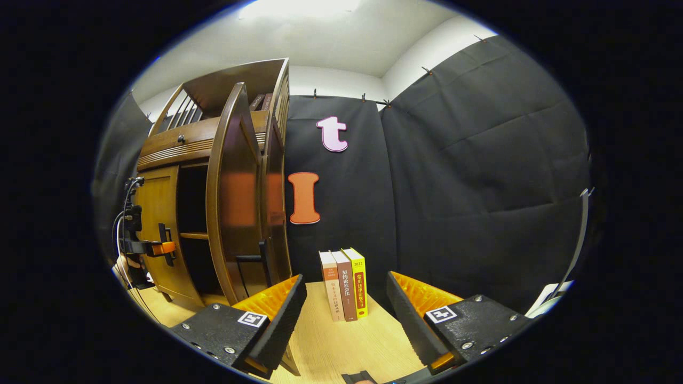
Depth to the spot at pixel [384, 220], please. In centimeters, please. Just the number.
101.5
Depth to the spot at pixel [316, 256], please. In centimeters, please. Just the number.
90.9
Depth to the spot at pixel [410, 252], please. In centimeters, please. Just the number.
91.5
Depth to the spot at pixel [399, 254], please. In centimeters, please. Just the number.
98.8
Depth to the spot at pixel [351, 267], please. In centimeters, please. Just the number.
45.5
